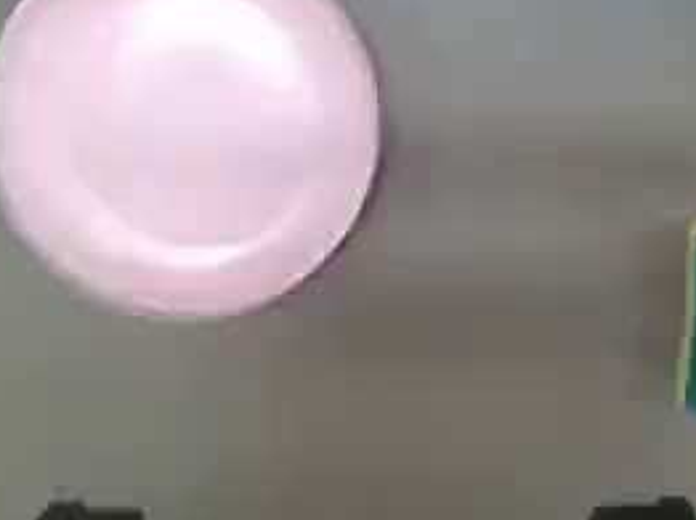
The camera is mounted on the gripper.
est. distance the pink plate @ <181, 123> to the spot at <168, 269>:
3 inches
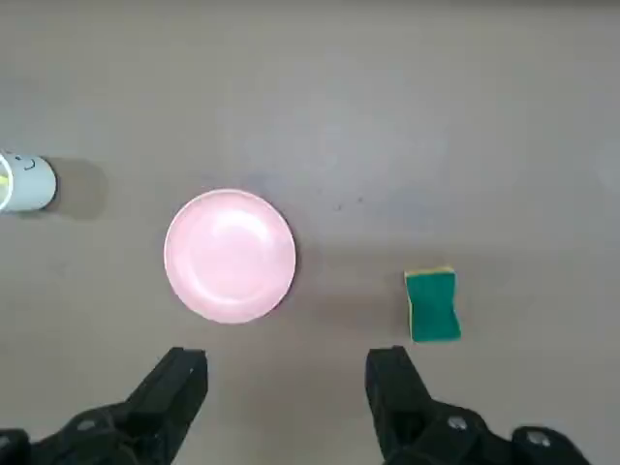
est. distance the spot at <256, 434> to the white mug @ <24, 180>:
20 inches
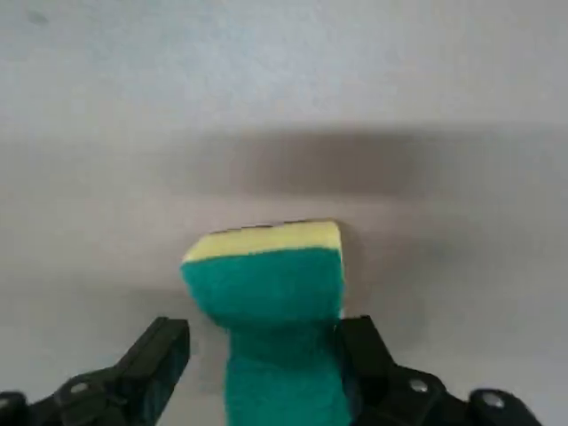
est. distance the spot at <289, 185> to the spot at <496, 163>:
4 inches
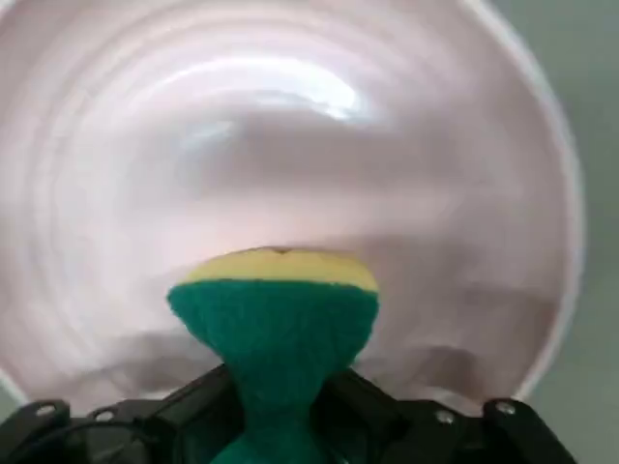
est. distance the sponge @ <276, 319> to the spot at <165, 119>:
3 inches
